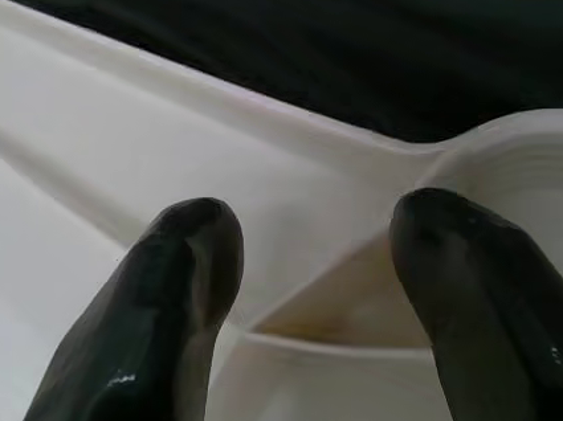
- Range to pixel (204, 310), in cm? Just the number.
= 7.9
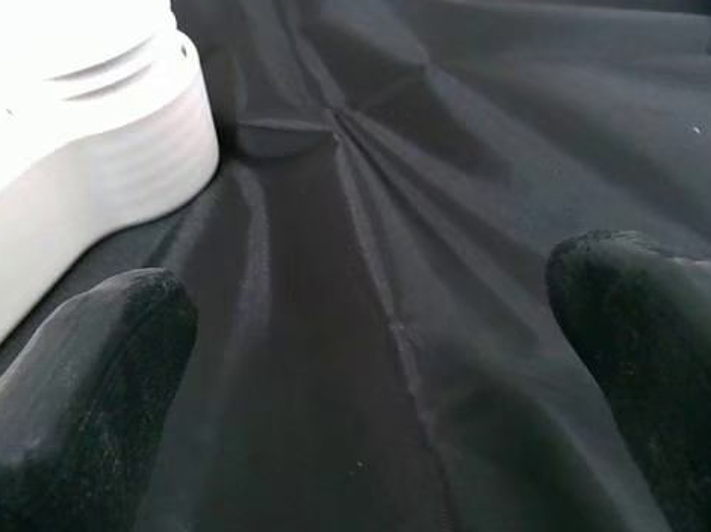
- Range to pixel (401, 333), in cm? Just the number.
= 14.2
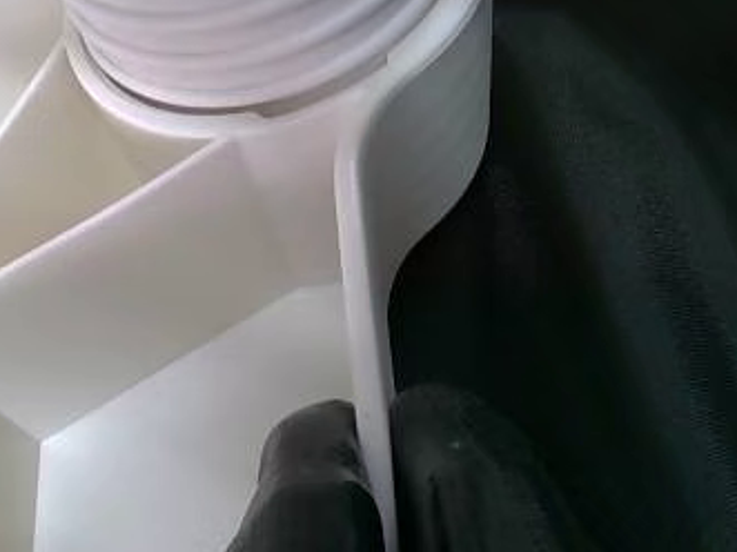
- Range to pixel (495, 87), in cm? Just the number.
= 14.4
